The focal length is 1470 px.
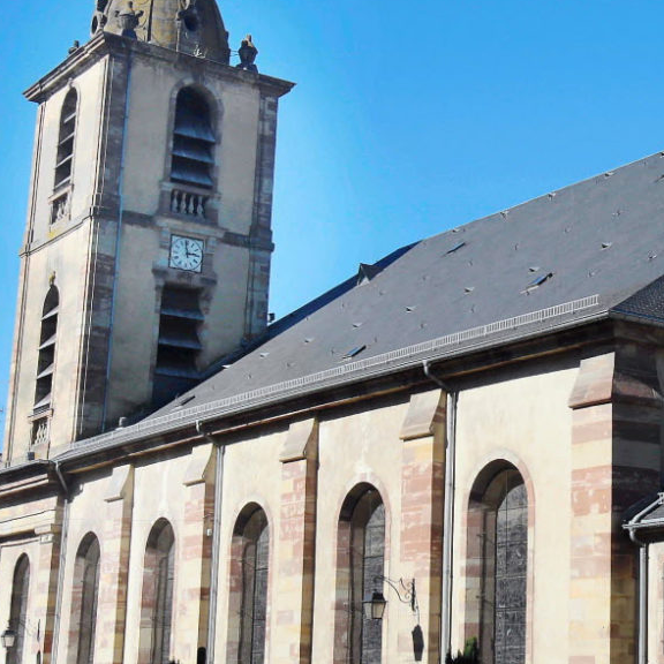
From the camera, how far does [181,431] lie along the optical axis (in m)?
35.9

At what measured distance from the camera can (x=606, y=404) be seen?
76.4ft

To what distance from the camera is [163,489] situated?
3672cm

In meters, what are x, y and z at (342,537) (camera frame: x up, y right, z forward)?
(-4.14, 0.22, 29.57)

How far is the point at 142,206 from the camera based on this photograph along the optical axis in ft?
140

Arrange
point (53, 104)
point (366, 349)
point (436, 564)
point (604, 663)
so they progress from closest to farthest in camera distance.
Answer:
point (604, 663) < point (436, 564) < point (366, 349) < point (53, 104)

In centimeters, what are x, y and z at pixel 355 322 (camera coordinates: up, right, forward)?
(23, 57, 3534)

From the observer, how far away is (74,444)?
4097 cm

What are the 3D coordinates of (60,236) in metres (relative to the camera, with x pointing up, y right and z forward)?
(2.83, -8.07, 44.36)

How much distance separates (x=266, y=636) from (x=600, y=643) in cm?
1058

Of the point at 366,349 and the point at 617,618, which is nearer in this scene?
the point at 617,618

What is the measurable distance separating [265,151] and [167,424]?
11665 mm

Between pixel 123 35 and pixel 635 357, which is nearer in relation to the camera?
pixel 635 357

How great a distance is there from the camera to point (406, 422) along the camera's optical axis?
90.3 feet

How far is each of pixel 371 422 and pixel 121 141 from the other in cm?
1674

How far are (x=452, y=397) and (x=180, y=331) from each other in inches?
685

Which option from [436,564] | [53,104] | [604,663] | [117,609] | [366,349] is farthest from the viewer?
[53,104]

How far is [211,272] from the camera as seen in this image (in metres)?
43.4

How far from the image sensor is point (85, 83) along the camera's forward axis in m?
44.4

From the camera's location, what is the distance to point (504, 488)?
25.9 meters

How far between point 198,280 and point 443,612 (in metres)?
19.2

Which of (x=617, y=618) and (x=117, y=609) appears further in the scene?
(x=117, y=609)

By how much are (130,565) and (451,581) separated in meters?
13.8
